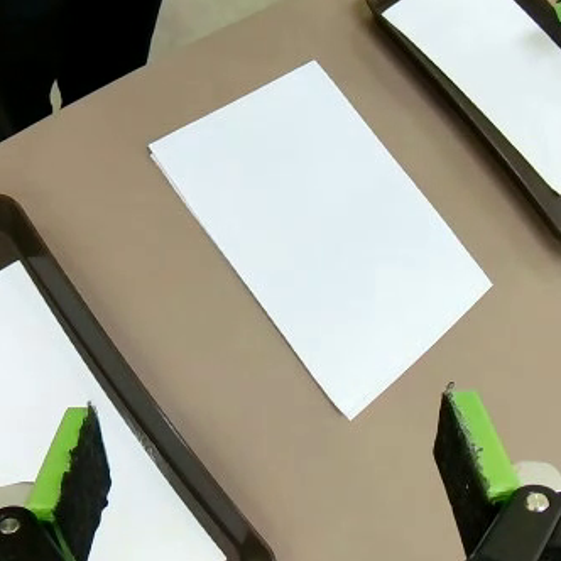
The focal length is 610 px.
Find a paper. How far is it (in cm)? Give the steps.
Location: (328, 232)
Endpoints: (228, 104), (420, 353)
Apparent size = sqrt((420 - 228)^2 + (353 - 104)^2) = 314 px
Real size ≈ 30.0 cm
Depth = focal length * real size / apparent size = 610 * 30.0 / 314 = 58.3 cm
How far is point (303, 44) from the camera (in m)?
0.638
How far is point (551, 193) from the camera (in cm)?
63.7
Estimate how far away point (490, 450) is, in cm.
11.6
